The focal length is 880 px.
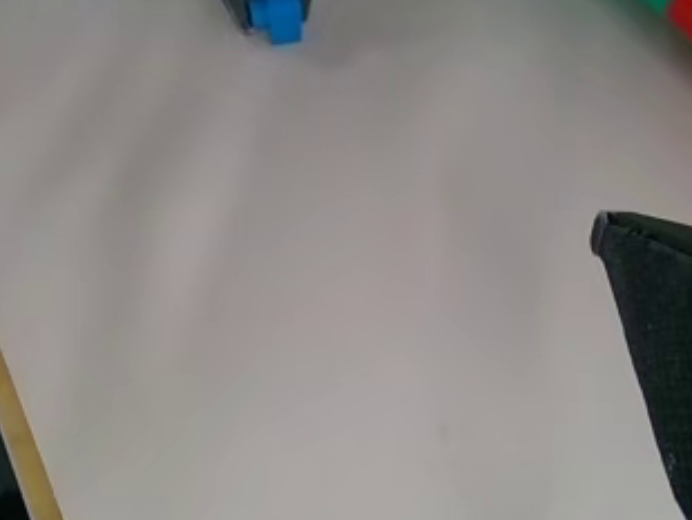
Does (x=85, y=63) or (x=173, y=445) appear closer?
(x=173, y=445)

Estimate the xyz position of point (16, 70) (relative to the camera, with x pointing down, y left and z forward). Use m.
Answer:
(-0.056, 0.097, 0.249)

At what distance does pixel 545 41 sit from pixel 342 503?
147 millimetres

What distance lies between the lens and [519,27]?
0.262m

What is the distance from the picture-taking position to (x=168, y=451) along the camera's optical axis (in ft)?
0.631

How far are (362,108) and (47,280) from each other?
3.80 inches

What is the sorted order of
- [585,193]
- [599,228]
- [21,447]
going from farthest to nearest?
[585,193]
[21,447]
[599,228]

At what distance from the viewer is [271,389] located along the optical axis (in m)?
0.201

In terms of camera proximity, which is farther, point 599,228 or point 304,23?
point 304,23

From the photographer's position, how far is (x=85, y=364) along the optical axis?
0.202 m

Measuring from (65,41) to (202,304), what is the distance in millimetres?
101

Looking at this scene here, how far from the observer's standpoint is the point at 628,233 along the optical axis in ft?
0.324

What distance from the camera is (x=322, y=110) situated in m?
0.244

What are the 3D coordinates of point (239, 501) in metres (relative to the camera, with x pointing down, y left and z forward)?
(0.050, 0.022, 0.188)

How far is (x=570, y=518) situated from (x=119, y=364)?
101mm

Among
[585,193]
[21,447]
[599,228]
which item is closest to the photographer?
[599,228]

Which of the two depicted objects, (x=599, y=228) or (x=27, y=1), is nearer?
(x=599, y=228)

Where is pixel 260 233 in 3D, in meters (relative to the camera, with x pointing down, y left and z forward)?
(-0.007, 0.022, 0.223)

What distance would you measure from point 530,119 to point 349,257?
6.7 centimetres

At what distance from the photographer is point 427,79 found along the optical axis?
0.823 feet

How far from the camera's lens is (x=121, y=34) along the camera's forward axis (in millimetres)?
258

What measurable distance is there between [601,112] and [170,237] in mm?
121

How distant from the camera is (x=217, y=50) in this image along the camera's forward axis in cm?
25.5
